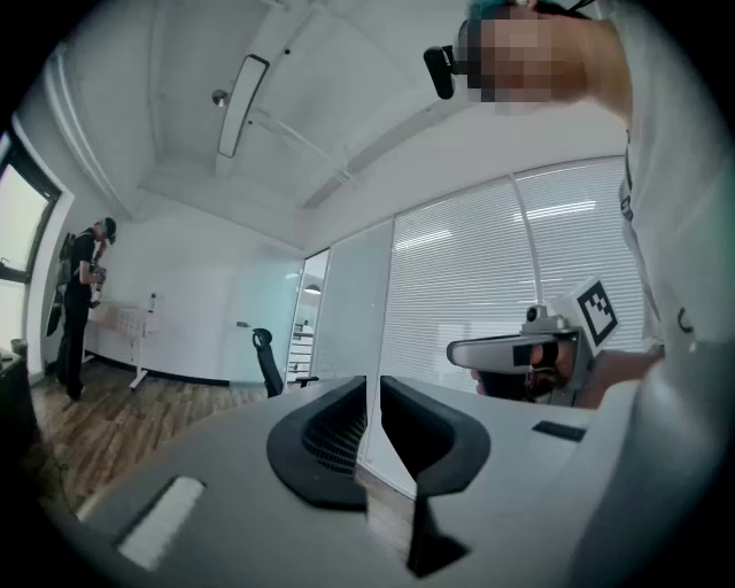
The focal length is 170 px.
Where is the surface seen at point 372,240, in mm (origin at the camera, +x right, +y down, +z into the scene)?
(31, -563, 1824)

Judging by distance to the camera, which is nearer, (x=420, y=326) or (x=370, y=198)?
(x=420, y=326)

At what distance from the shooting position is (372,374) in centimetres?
140.5

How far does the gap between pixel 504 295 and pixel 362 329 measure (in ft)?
3.910

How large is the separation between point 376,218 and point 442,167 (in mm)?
871

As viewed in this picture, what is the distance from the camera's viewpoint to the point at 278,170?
7.533 feet

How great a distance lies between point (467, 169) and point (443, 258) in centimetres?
86.8

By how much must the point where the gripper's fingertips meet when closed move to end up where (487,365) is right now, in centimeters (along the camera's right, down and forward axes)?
(10.0, 1.4, 2.4)

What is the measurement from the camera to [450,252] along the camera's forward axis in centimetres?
119.1

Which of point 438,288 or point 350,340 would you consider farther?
point 350,340

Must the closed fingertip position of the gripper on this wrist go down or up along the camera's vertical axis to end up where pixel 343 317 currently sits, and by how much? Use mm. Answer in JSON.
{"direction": "down", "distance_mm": 217}

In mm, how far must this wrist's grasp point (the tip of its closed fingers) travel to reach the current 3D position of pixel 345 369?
1721

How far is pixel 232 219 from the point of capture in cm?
222.5

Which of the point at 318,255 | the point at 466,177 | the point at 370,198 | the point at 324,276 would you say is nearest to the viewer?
the point at 466,177

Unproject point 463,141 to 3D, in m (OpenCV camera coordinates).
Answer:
(0.914, -1.477, 1.249)

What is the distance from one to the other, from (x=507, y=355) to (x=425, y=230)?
143.0 cm

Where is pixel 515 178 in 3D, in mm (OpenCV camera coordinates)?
(1072, -844, 914)

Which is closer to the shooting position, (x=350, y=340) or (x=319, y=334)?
(x=350, y=340)

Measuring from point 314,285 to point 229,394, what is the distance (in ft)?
7.270

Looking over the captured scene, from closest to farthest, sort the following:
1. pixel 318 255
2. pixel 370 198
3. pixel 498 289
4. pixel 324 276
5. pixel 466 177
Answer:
pixel 498 289 → pixel 466 177 → pixel 370 198 → pixel 324 276 → pixel 318 255

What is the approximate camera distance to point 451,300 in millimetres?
1113

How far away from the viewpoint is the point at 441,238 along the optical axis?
126.4cm

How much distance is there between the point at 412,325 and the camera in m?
1.273

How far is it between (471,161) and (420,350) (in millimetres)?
1654

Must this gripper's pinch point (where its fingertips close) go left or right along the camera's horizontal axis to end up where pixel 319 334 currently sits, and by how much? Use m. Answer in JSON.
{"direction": "left", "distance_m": 0.636}

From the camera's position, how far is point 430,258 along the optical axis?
1298mm

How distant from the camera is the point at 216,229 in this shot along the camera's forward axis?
80.30 inches
